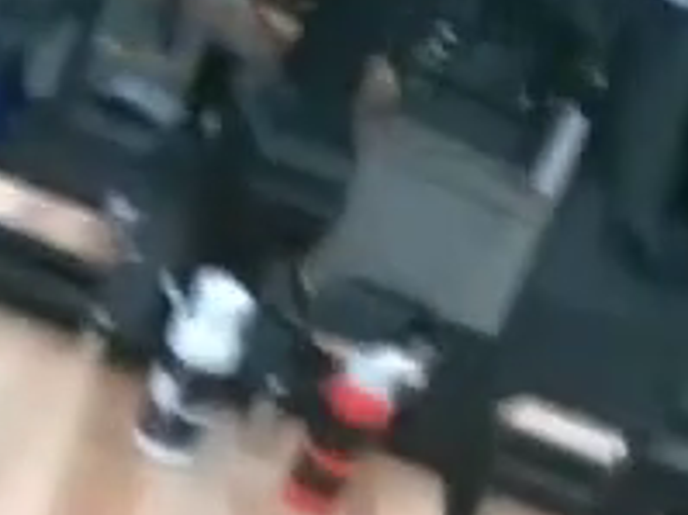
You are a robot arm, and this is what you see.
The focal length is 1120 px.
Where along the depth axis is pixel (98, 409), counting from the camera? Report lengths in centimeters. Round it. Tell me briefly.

Estimated at 61 centimeters.

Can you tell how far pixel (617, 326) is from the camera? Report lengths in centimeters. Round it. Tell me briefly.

Estimated at 32 centimeters.

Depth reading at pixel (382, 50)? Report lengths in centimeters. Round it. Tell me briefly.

60 centimeters from the camera.

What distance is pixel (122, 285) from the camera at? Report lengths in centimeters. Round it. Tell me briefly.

Roughly 70 centimeters.

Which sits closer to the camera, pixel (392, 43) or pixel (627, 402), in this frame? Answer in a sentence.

Pixel (627, 402) sits closer.

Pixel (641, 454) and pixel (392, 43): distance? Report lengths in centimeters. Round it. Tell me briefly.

~32 centimeters

